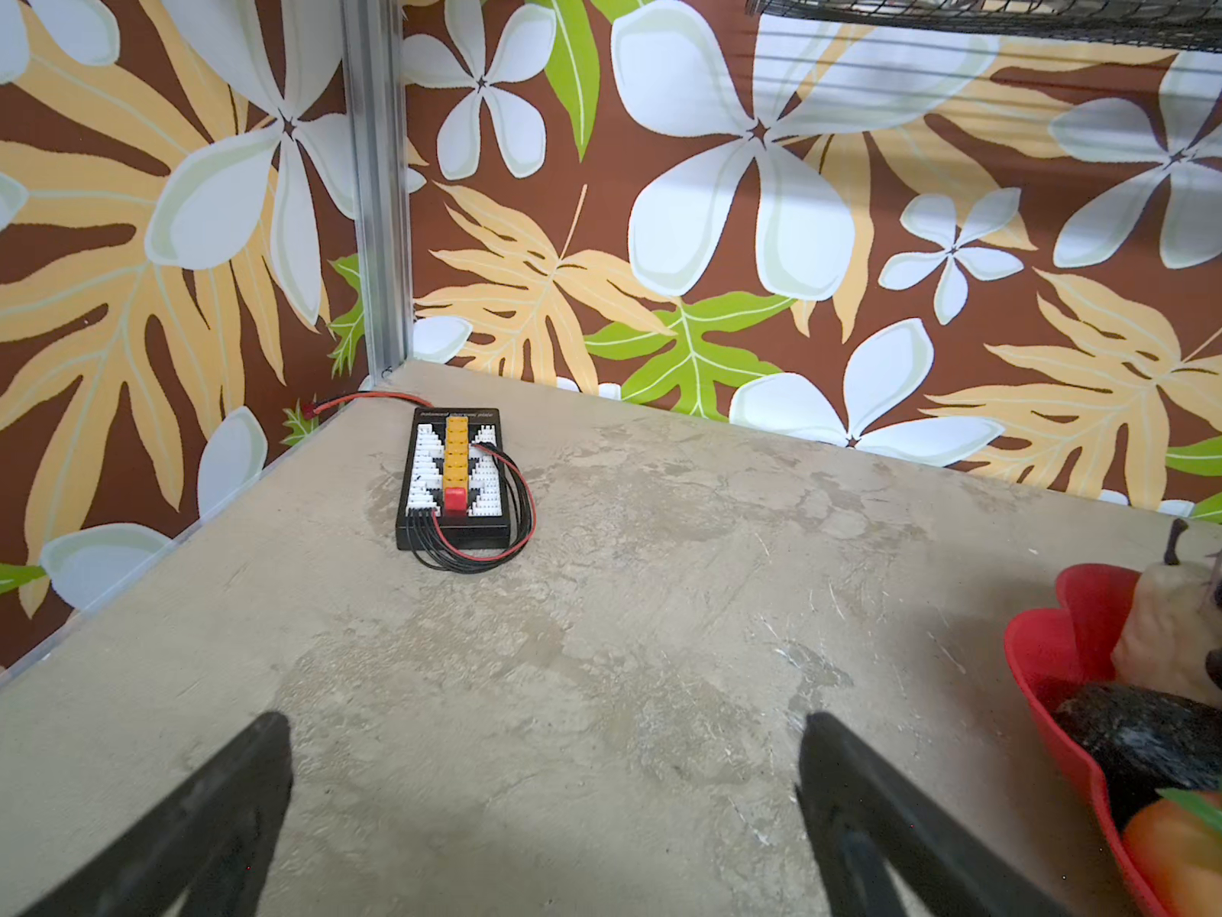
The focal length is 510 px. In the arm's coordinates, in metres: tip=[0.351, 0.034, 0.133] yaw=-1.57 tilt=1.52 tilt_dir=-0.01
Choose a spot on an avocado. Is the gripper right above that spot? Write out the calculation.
Avocado: at (1149, 738)
Going straight down, the gripper lands: below the picture
Error right in the picture ≈ 0.224 m
Error up in the picture ≈ 0.053 m
Picture right, in the arm's axes = (cos(yaw), sin(yaw)) = (cos(-1.57), sin(-1.57)) = (0.001, -1.000)
Picture up, in the arm's axes = (-sin(yaw), cos(yaw)) = (1.000, 0.001)
Move = error right × picture right + error up × picture up = 0.224 × (0.001, -1.000) + 0.053 × (1.000, 0.001) = (0.053, -0.224) m
Target = tip + move = (0.351, 0.034) + (0.053, -0.224) = (0.404, -0.190) m
Length of the move = √(0.053² + (-0.224)²) = 0.230 m
Lined up (within 0.02 m)? 0.230 ≥ 0.02, so no
